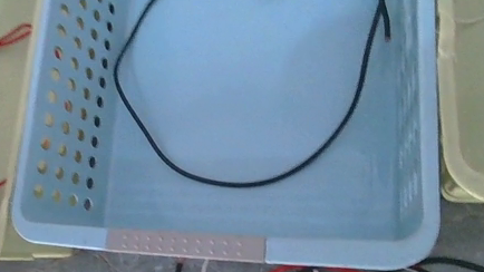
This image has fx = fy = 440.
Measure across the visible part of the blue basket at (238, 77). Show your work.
Physical size ≈ 20.8 cm
Edges: (30, 92), (436, 92)
Size in the image = 436 - 30 = 406 px
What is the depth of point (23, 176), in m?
0.247
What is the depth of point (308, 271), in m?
0.238
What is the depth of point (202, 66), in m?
0.308
